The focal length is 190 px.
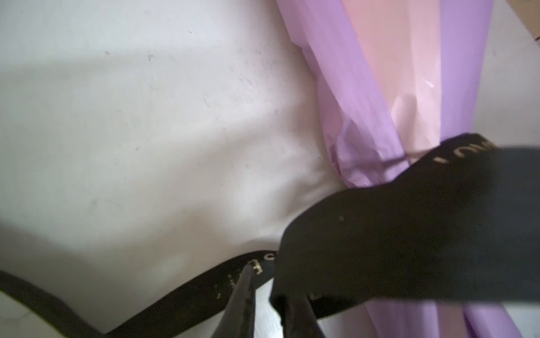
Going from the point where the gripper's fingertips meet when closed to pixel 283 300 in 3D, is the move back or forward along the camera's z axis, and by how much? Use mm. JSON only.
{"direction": "back", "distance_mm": 18}

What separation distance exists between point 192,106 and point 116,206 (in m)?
0.081

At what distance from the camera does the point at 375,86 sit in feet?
0.353

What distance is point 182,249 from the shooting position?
120 millimetres

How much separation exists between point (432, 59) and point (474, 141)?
0.049 m

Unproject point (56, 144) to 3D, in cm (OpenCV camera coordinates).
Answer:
(-13.2, -1.5, 11.7)

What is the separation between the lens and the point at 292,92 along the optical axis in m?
0.171

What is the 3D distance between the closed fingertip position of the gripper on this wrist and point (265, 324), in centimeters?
5.0

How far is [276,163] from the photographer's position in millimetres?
150

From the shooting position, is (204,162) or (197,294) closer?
(197,294)

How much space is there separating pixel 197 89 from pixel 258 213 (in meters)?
0.103

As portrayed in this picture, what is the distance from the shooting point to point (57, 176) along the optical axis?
112 mm

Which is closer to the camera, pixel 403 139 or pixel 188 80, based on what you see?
pixel 403 139

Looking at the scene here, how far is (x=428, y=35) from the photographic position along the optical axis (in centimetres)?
9.3

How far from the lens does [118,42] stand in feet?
0.474

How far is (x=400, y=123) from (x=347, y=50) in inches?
1.96

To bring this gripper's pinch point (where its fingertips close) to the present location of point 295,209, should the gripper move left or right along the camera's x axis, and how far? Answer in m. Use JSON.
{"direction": "right", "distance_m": 0.021}

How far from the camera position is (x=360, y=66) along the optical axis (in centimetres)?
10.8

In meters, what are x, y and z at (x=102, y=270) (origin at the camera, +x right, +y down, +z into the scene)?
(-0.095, 0.054, 0.107)

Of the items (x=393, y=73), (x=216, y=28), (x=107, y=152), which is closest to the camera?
(x=393, y=73)

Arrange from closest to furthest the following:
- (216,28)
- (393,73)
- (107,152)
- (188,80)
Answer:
(393,73) < (107,152) < (188,80) < (216,28)

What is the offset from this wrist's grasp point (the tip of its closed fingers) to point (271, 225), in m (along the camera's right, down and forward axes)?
(0.003, -0.012, 0.044)

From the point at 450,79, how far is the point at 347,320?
0.513 feet

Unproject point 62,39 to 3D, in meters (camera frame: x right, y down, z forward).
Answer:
(-0.148, -0.087, 0.135)

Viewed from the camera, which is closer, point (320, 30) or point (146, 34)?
point (320, 30)

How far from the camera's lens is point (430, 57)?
9.4cm

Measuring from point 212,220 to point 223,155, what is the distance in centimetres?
4.4
